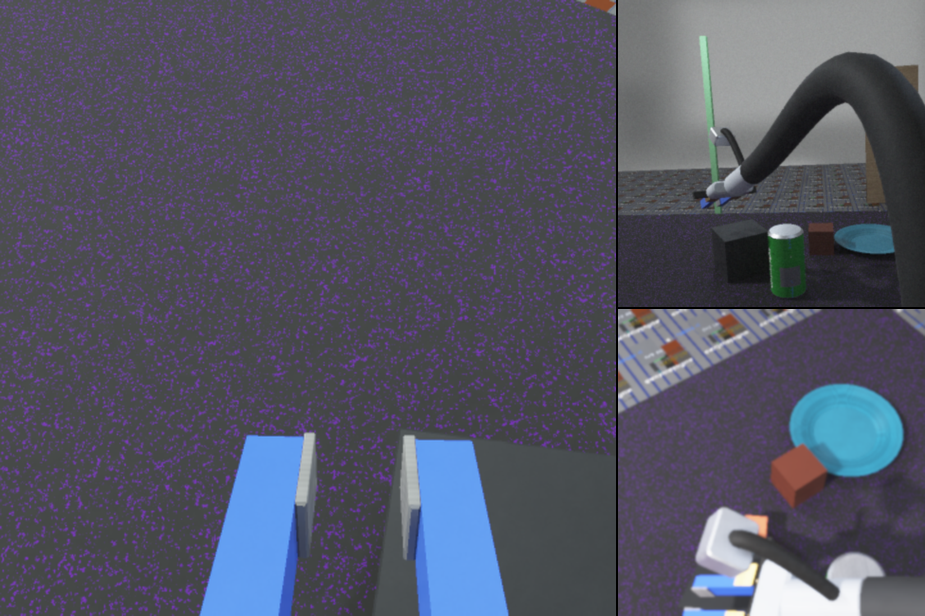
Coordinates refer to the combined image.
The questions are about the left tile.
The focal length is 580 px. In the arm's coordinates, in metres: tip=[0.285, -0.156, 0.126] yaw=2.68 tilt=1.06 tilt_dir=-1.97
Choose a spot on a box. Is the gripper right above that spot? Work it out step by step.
Box: pixel (576, 534)
Going straight down, the gripper lands at: (394, 550)
Gap right in the image ≈ 0.060 m
Gap up in the image ≈ -0.007 m (measured parallel to the ground, though from here the point appears above the landing spot)
Image right, in the arm's axes = (cos(yaw), sin(yaw)) = (cos(2.68), sin(2.68)) = (-0.895, 0.445)
Image up, in the arm's axes = (-sin(yaw), cos(yaw)) = (-0.445, -0.895)
Move = gap right * image right + gap up * image up = 0.060 * (-0.895, 0.445) + (-0.007) * (-0.445, -0.895) = (-0.051, 0.033) m
Goal = tip + move = (0.285, -0.156) + (-0.051, 0.033) = (0.234, -0.123) m
Length of the move = sqrt((-0.051)^2 + 0.033^2) = 0.061 m
Lined up (within 0.02 m)? 0.061 >= 0.02, so no
